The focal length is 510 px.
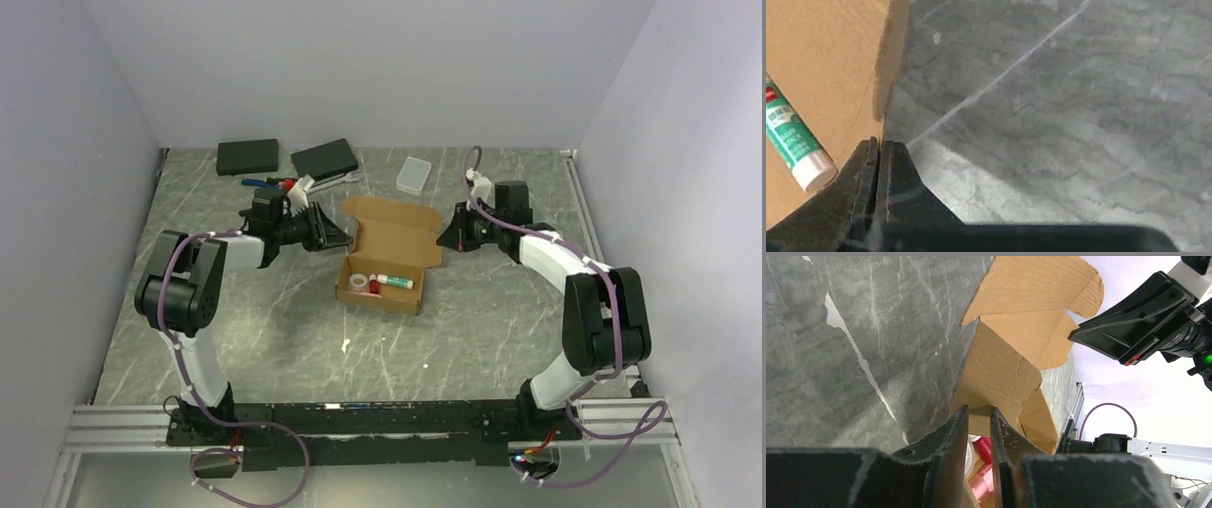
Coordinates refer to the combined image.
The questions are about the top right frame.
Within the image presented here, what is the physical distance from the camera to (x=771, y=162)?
0.825 feet

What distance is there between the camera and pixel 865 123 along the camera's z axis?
0.177m

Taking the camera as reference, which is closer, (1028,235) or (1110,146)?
(1028,235)

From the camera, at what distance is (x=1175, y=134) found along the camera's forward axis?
21.4cm

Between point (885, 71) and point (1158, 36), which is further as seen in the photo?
point (1158, 36)

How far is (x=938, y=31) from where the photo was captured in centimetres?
24.3

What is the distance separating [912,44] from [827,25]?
0.270 ft

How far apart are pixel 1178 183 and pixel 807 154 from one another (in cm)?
15.7

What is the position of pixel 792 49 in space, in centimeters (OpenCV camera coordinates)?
(-7.7, -3.0, 19.1)

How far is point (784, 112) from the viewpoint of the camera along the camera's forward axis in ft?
0.760

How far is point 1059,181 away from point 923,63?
83mm

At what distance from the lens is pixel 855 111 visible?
7.09 inches

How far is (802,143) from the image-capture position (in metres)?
0.229

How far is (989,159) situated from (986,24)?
0.202 feet

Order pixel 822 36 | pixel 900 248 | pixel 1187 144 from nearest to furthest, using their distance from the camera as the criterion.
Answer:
pixel 900 248, pixel 822 36, pixel 1187 144

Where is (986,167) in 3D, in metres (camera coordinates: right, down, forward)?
(-0.002, 0.018, 0.238)

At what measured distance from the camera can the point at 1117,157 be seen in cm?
22.1

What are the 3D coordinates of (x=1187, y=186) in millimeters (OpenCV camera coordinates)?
(75, 23, 214)

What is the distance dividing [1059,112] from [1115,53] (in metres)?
0.034

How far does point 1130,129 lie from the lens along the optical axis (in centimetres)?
21.9

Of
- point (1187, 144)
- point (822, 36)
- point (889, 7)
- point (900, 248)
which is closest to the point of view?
point (900, 248)

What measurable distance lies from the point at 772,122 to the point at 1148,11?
172 millimetres

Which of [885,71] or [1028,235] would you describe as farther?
[885,71]
